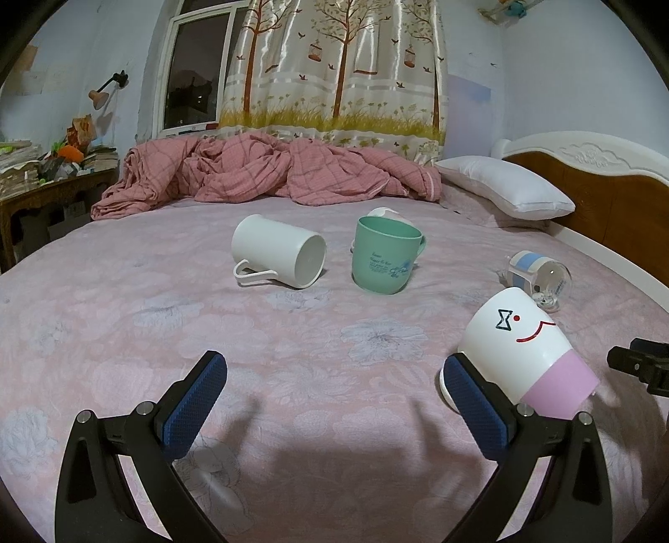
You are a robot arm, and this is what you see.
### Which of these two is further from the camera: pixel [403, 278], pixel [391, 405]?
pixel [403, 278]

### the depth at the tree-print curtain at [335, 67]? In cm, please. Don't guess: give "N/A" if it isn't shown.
approx. 102.2cm

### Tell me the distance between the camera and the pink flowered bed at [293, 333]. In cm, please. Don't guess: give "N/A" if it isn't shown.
approx. 24.1cm

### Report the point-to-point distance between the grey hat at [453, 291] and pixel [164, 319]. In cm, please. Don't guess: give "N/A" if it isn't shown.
N/A

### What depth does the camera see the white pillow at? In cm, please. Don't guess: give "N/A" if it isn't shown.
approx. 72.4cm

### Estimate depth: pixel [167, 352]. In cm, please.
approx. 18.6cm

